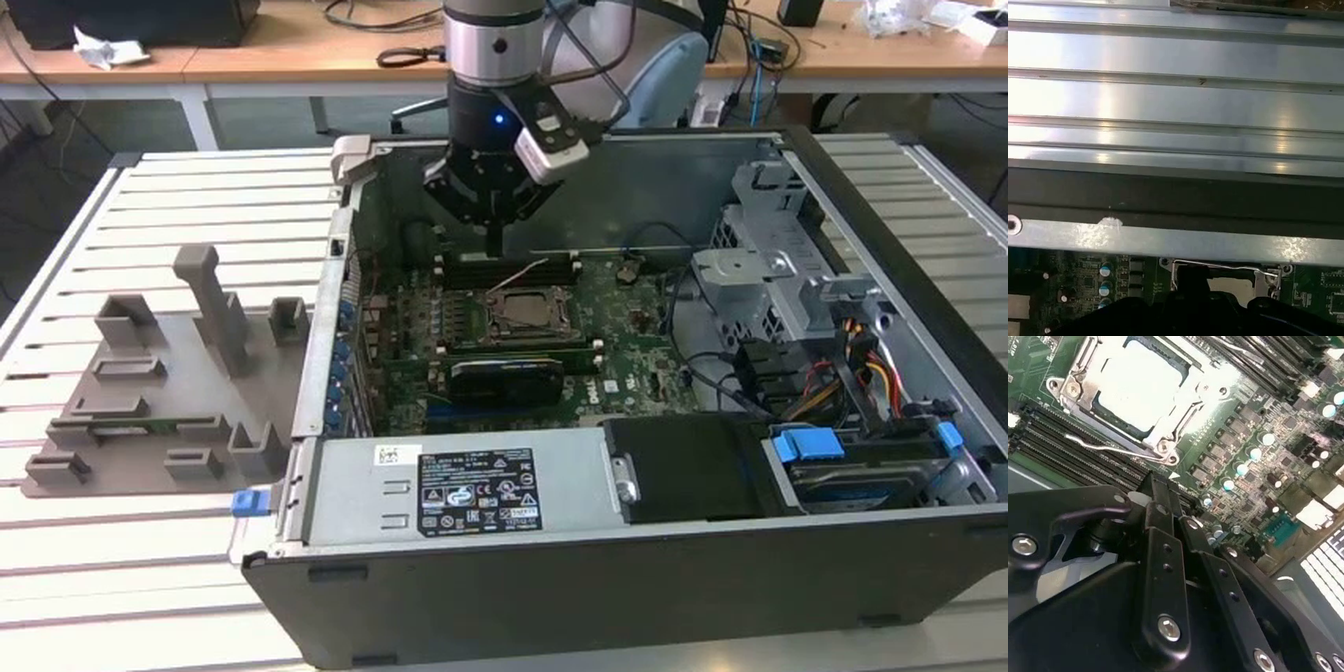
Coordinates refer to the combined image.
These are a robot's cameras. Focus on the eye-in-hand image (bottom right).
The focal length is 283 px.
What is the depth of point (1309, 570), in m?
0.20
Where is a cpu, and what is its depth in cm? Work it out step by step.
Position in the image: (1139, 384)
Edges: (1106, 365), (1169, 407)
Apparent span = √((1169 - 1106)² + (407 - 365)²) = 76 px
Real span ≈ 4.7 cm
Distance = focal length × real span / apparent span = 283 × 4.7 / 76 = 17.5 cm
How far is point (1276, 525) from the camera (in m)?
0.23
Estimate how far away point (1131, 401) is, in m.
0.18
